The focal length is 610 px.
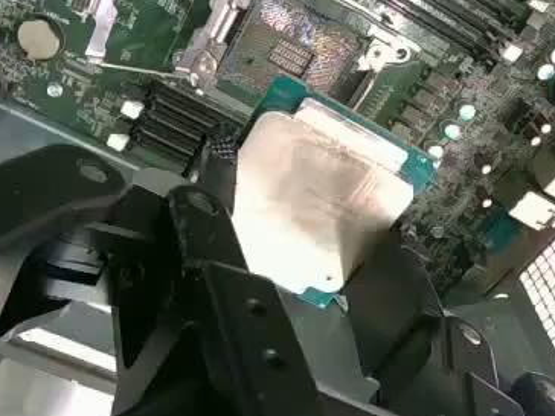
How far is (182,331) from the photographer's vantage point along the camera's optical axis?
0.090 metres

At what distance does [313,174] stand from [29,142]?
0.689ft

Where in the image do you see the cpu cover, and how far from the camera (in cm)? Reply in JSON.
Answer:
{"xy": [105, 12], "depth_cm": 24.9}

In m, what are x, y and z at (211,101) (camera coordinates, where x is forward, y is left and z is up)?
(0.318, 0.035, 0.055)

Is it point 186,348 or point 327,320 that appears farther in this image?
point 327,320

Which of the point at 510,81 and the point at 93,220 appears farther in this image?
the point at 510,81

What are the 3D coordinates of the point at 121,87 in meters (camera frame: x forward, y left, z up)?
(0.315, 0.081, 0.062)

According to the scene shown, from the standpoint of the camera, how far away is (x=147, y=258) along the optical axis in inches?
4.17

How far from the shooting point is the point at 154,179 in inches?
4.88

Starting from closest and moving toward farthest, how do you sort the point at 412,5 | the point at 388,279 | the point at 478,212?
the point at 388,279 → the point at 412,5 → the point at 478,212

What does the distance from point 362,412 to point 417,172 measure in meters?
0.072

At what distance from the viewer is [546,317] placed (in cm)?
30.1

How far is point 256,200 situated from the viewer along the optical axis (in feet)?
0.480

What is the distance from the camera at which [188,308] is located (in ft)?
0.295

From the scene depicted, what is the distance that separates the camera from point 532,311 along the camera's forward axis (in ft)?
1.020

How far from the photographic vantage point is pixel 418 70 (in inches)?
12.20

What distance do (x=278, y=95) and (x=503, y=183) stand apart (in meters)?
0.238

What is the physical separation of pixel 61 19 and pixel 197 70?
0.070 m
